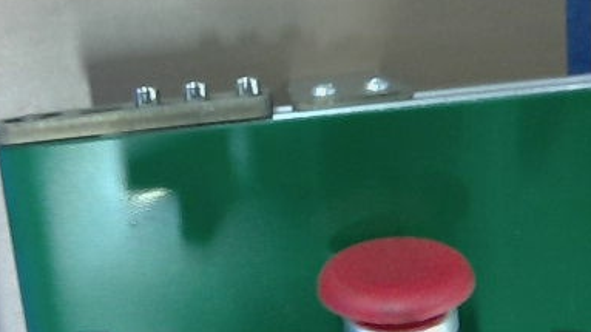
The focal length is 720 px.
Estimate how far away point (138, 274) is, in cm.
20.3
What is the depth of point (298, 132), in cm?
19.8
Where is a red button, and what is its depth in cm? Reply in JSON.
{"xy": [388, 281], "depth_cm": 19.5}
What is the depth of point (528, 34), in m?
0.262
